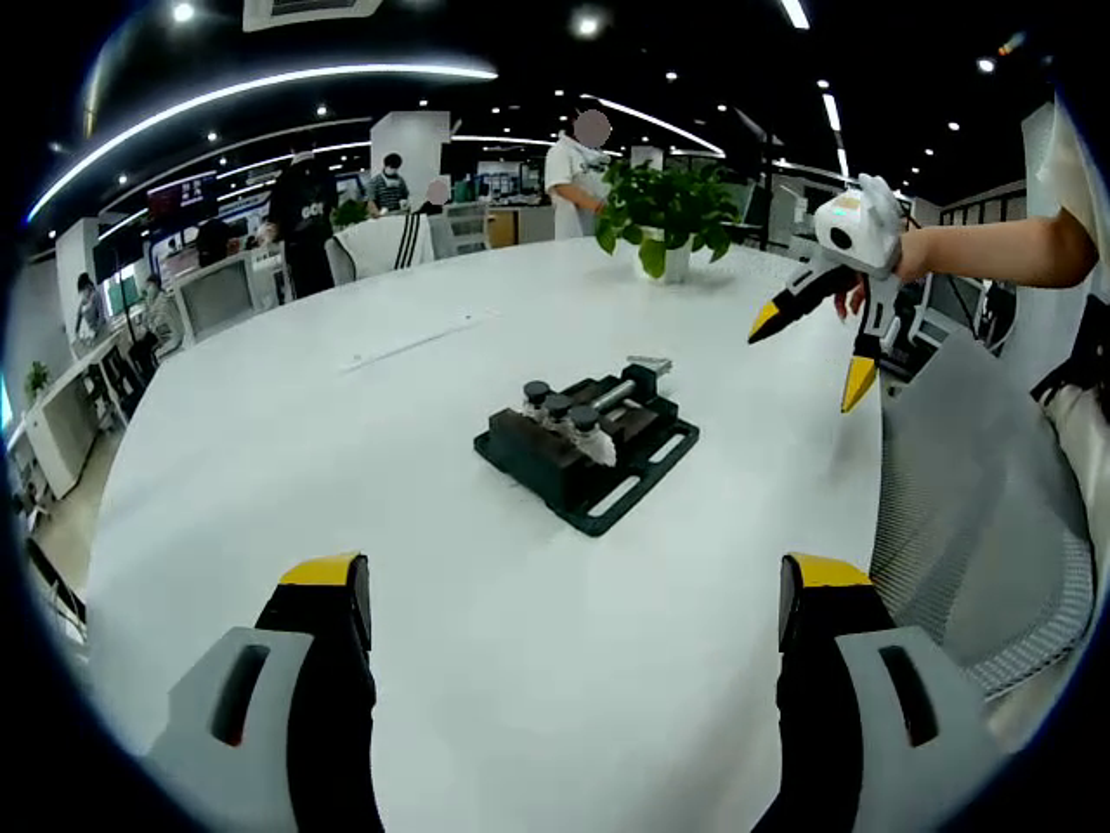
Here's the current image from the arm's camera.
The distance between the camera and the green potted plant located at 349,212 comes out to 233.2 cm.
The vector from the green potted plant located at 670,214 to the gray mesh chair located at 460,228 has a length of 271.9 cm.
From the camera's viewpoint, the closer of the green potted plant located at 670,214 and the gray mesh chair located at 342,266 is the green potted plant.
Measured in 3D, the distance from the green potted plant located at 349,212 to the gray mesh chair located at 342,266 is 220.5 cm.
